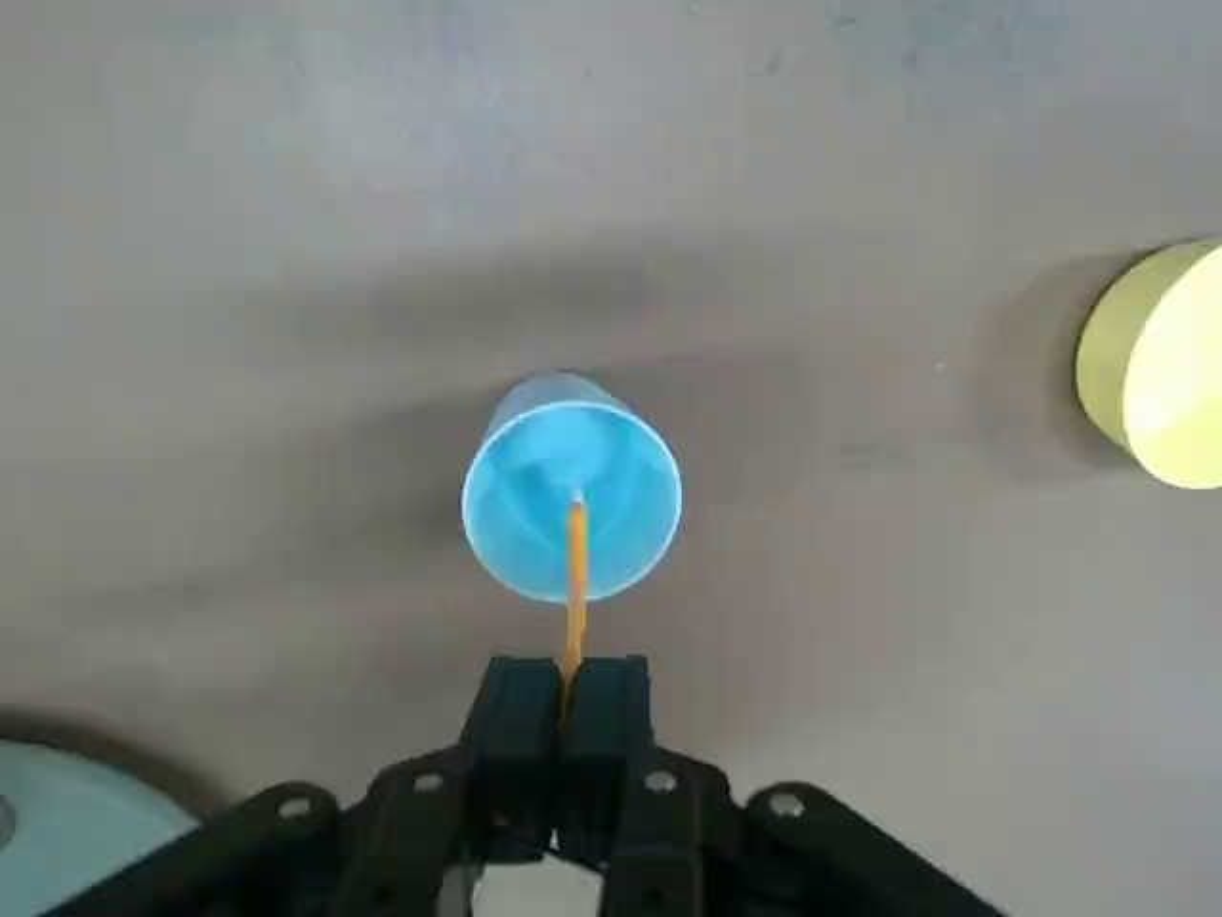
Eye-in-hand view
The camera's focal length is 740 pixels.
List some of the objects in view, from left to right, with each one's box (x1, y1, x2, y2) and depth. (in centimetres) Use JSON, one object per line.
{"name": "light teal round object", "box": [0, 739, 197, 917], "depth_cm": 30.4}
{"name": "blue cup", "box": [462, 373, 682, 604], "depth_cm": 32.2}
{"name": "yellow cup", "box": [1077, 239, 1222, 489], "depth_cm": 36.1}

